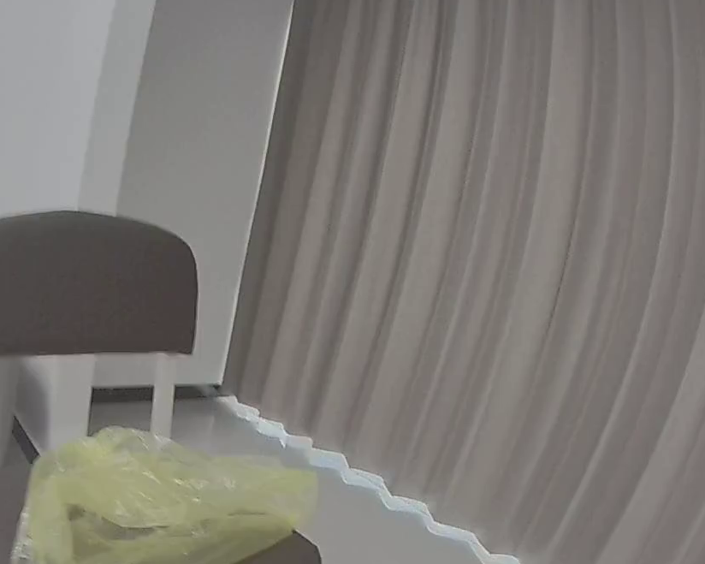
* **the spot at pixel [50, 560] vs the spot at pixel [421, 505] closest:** the spot at pixel [50, 560]
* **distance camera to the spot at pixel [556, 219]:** 5 feet
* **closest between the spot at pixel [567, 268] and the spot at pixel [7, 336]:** the spot at pixel [7, 336]
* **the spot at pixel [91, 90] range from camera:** 4 feet
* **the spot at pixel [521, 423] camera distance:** 5 feet
